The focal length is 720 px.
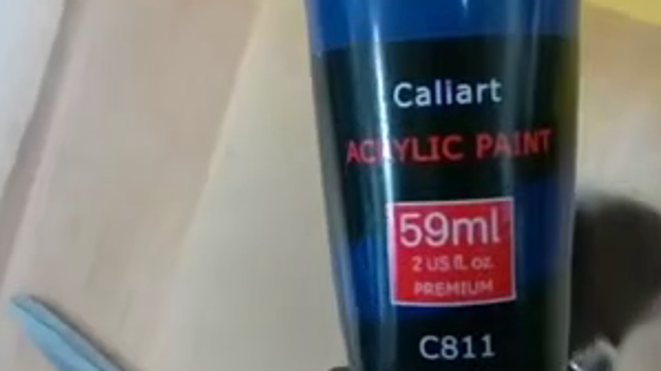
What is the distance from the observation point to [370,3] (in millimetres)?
79

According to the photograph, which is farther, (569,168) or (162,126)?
(162,126)

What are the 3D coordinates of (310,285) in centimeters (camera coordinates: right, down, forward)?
(-0.5, 2.5, 17.7)

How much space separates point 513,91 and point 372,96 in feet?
0.050

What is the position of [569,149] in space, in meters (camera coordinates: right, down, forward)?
(0.028, -0.004, 0.084)

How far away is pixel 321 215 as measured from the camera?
0.586 ft

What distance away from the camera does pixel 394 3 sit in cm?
7.8

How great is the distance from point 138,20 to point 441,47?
0.132m

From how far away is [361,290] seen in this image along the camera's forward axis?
0.277 feet

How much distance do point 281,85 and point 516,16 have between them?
111mm

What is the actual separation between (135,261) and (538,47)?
5.27 inches

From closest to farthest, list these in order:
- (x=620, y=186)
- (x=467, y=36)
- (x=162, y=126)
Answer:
(x=467, y=36)
(x=620, y=186)
(x=162, y=126)

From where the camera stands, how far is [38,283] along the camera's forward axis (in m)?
0.190

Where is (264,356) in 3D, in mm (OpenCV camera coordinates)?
(-16, 43, 178)

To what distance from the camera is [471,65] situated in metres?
0.076

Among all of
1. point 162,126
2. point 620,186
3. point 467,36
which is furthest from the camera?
point 162,126

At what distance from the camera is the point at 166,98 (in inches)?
7.42

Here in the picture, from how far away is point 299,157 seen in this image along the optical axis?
18.1 cm

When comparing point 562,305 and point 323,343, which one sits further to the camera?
point 323,343

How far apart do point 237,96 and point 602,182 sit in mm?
92

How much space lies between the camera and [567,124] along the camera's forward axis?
0.083 metres

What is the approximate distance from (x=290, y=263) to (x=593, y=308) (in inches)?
2.94

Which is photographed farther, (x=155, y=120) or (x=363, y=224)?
(x=155, y=120)
